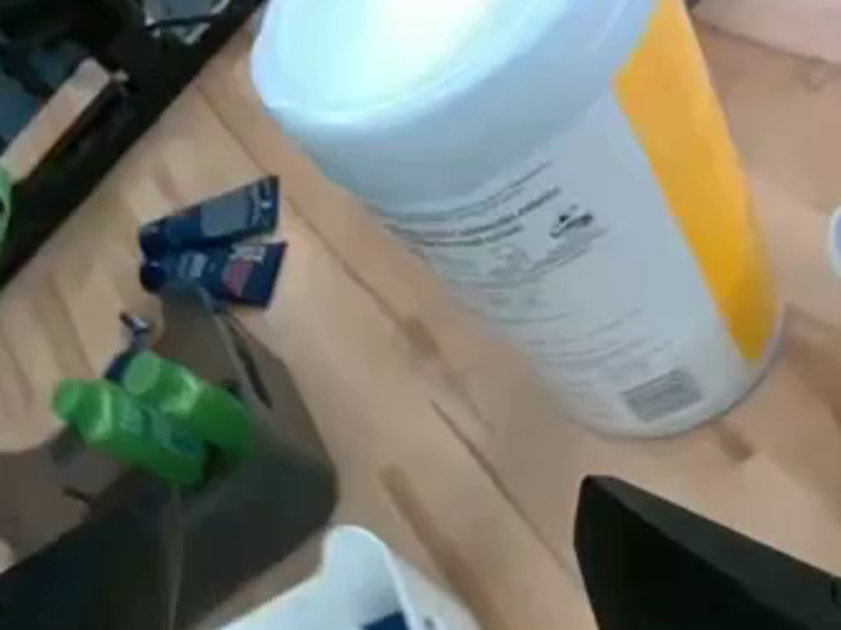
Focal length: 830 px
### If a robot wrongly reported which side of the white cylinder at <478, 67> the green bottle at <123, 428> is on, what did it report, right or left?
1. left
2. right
2

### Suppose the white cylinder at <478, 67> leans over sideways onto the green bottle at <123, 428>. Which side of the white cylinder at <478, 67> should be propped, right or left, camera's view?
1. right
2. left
2

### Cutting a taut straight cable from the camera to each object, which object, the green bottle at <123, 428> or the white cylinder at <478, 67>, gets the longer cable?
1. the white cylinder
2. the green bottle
2

